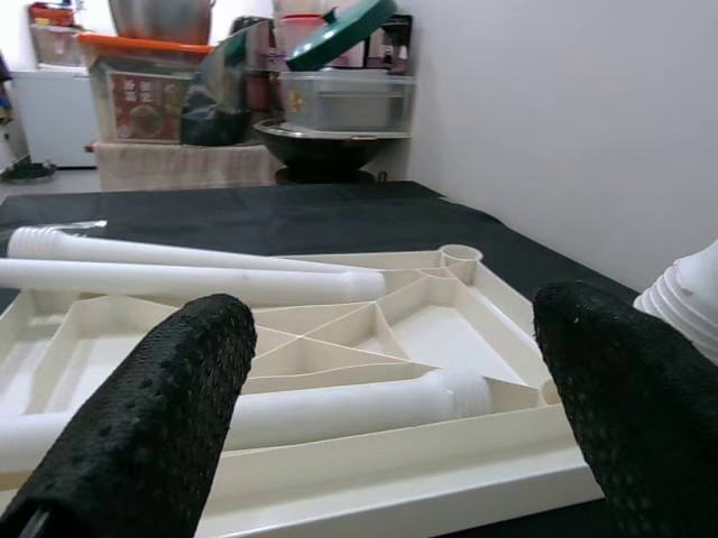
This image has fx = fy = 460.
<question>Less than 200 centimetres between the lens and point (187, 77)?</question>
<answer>yep</answer>
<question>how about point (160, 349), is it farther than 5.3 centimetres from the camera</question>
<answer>yep</answer>
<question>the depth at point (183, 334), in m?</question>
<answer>0.075</answer>
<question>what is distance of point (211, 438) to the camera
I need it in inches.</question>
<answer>3.0</answer>
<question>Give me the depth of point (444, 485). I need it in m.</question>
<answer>0.238</answer>
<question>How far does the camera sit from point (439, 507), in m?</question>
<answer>0.214</answer>
